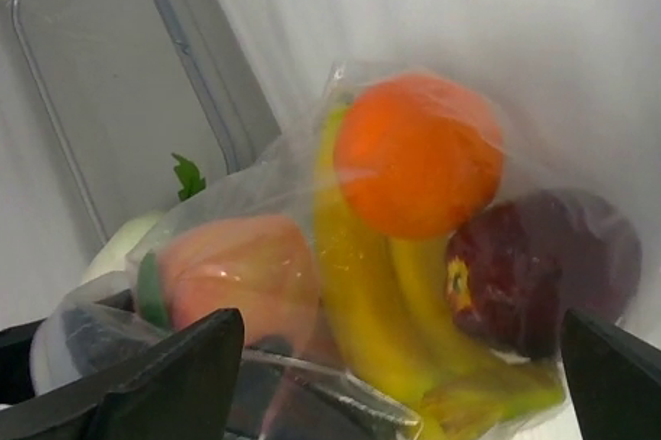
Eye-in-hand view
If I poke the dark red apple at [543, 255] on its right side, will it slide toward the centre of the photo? yes
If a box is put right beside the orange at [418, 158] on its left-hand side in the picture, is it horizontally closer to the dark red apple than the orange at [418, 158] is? no
